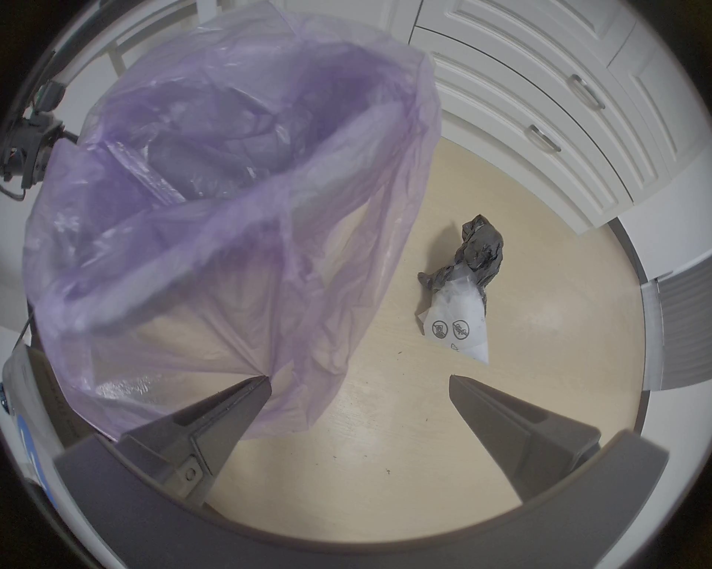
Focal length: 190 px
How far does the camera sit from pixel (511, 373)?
27.7 centimetres from the camera.
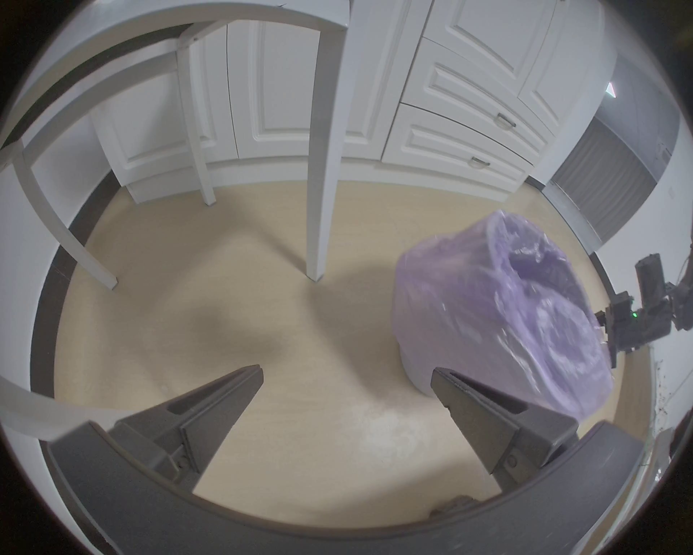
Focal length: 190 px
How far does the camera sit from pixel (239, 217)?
40.9 centimetres from the camera.
